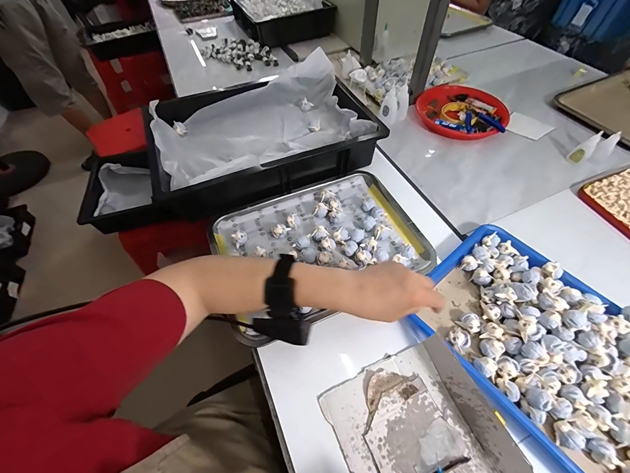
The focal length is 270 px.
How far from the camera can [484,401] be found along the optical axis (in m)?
0.309

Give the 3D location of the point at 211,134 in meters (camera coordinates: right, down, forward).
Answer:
(-0.251, -0.246, 0.655)

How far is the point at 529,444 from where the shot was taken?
32.6cm

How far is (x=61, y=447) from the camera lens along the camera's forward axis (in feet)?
0.543

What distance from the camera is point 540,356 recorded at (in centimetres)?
33.9

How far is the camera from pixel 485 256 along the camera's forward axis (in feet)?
1.433

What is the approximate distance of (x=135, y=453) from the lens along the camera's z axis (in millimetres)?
205

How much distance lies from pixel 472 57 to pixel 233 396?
3.661ft

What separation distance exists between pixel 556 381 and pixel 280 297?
0.359 metres

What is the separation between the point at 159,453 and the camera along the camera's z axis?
21.7 cm

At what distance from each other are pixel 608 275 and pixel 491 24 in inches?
39.87

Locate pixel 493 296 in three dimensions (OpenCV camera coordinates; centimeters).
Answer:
(26.1, 8.8, 39.7)

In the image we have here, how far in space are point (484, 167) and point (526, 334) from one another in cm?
36.3

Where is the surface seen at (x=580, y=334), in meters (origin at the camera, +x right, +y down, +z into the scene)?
(0.348, 0.128, 0.356)

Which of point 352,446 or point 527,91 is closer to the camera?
point 352,446

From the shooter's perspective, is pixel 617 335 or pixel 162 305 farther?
pixel 617 335

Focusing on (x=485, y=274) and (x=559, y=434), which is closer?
(x=559, y=434)

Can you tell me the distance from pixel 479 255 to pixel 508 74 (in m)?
0.685

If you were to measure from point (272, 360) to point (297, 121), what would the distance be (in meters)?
0.521

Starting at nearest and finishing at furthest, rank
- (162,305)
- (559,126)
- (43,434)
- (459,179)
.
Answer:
(43,434) < (162,305) < (459,179) < (559,126)

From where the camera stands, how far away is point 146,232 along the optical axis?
94.8cm

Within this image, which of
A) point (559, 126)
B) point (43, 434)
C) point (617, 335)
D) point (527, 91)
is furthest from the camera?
point (527, 91)

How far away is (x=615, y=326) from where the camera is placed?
0.355 m
